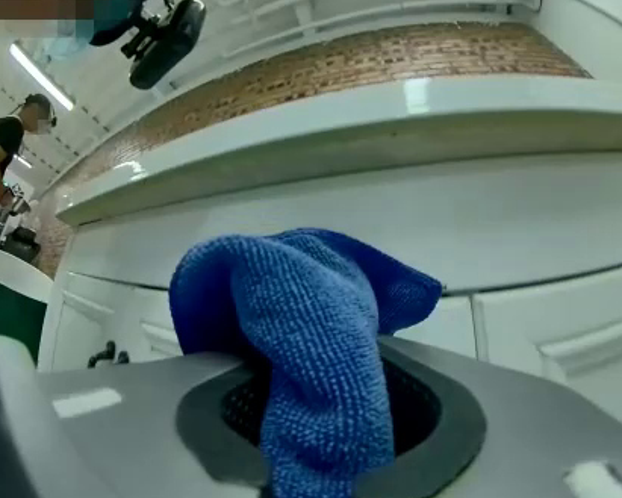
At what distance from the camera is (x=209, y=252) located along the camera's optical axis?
78 millimetres

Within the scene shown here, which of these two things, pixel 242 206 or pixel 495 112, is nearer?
pixel 495 112

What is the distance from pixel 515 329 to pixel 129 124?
133.92 inches

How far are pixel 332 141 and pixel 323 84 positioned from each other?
1.129m

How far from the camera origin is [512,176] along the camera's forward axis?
0.116 metres

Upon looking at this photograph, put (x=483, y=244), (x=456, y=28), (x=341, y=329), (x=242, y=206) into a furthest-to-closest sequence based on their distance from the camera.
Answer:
(x=456, y=28)
(x=242, y=206)
(x=483, y=244)
(x=341, y=329)

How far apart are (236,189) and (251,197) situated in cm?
1.9

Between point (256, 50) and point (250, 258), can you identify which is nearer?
point (250, 258)

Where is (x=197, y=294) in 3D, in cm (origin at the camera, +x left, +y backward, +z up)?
(4.2, -8.2, -1.7)

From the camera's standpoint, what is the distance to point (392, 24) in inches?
40.27

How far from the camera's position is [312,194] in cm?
16.8

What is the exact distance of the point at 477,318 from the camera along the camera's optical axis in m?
0.101

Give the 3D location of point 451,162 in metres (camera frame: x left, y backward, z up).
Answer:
(-0.098, -0.134, 0.059)

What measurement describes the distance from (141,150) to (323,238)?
211.6 centimetres

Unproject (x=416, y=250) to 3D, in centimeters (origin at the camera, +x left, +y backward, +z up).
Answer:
(-6.2, -12.6, -0.2)

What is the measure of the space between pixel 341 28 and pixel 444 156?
1.804m

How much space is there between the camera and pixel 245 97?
1.193m

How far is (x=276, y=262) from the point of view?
0.071m

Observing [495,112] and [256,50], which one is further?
[256,50]

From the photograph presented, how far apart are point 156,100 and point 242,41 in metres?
1.384

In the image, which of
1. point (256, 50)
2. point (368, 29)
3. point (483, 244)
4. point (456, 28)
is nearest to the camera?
point (483, 244)

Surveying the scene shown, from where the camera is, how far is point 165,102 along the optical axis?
73.78 inches

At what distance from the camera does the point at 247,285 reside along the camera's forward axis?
72 millimetres
